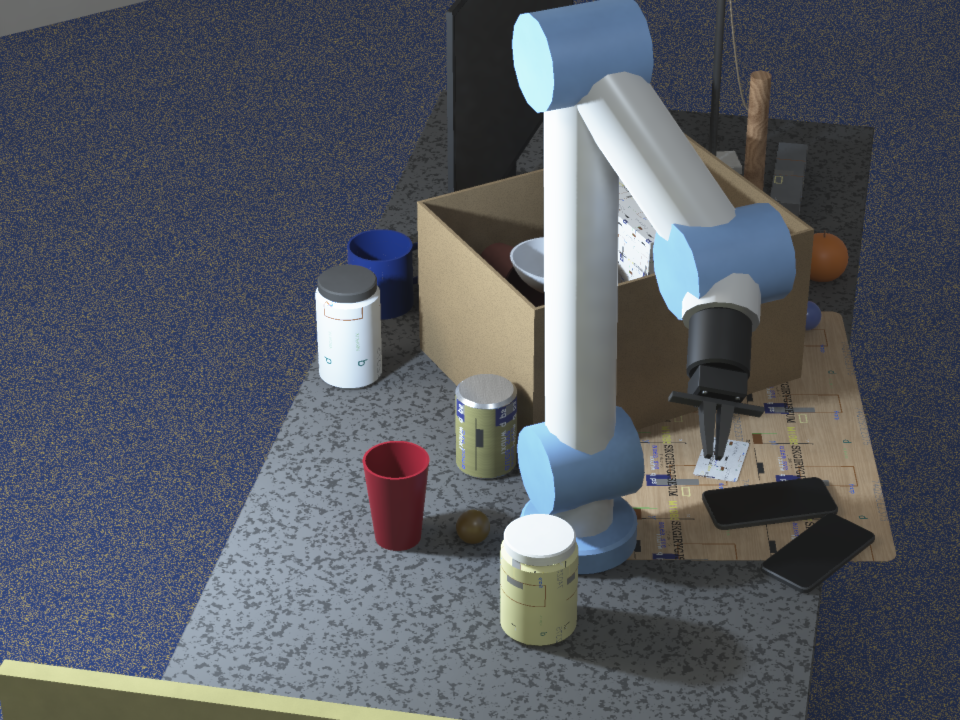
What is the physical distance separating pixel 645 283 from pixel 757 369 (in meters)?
0.250

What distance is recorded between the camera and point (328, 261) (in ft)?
14.589

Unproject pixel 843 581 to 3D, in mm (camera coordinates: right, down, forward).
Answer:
(573, 349, 3605)

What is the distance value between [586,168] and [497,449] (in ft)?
1.604

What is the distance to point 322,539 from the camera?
267.1 centimetres

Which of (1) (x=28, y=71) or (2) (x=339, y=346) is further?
(1) (x=28, y=71)

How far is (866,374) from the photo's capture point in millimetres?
4107

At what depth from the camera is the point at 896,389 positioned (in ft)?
13.338

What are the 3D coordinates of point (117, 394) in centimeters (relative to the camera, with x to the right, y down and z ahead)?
(-64.3, 6.1, 405.6)

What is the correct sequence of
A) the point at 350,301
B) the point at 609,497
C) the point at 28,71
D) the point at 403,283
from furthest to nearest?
1. the point at 28,71
2. the point at 403,283
3. the point at 350,301
4. the point at 609,497

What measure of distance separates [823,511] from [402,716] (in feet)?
2.920

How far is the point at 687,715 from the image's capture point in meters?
2.413

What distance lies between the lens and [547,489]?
8.409 feet

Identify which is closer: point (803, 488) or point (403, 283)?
point (803, 488)

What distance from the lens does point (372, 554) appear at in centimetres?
264.7

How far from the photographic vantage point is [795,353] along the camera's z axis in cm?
293.1

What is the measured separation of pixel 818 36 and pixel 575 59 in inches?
123.22
